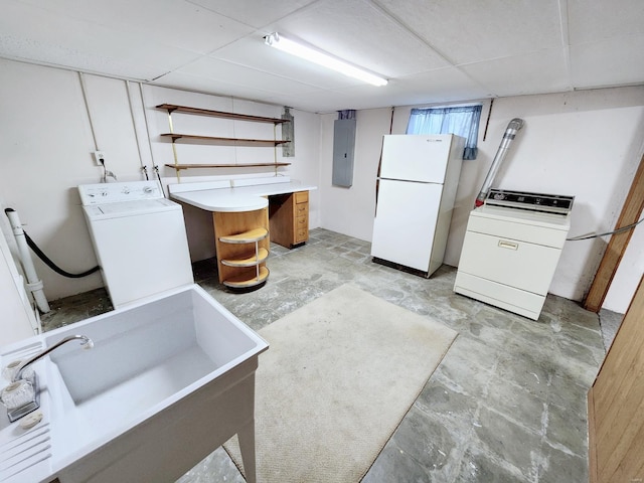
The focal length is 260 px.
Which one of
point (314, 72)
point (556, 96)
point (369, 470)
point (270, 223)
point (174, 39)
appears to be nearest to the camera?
point (369, 470)

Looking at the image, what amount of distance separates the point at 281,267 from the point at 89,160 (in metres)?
2.19

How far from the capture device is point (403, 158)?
2.99m

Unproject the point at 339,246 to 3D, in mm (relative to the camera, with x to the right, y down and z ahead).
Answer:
(280, 72, 4188)

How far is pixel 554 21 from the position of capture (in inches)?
47.8

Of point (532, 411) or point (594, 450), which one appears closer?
point (594, 450)

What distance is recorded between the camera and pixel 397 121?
3668 mm

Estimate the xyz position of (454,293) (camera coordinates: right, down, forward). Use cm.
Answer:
(144, 56, 286)

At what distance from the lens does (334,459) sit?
4.32 feet

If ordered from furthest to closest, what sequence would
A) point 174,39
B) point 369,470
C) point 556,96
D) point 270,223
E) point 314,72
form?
point 270,223
point 556,96
point 314,72
point 174,39
point 369,470

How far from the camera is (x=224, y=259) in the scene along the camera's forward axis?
2801mm

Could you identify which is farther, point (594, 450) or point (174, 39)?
point (174, 39)

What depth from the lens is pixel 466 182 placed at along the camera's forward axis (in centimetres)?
324

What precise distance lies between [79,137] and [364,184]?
3439 millimetres

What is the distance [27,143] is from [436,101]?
403cm

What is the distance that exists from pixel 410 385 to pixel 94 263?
10.4 ft

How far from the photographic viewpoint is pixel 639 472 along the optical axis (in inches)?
36.6

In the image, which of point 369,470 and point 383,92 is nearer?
point 369,470

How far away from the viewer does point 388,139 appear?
3.04 meters

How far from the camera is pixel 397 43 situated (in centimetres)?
154

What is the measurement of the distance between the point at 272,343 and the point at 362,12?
6.97 ft

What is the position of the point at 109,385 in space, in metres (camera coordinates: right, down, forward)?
(-0.79, 0.54, 0.98)

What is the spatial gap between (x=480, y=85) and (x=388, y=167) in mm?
1117
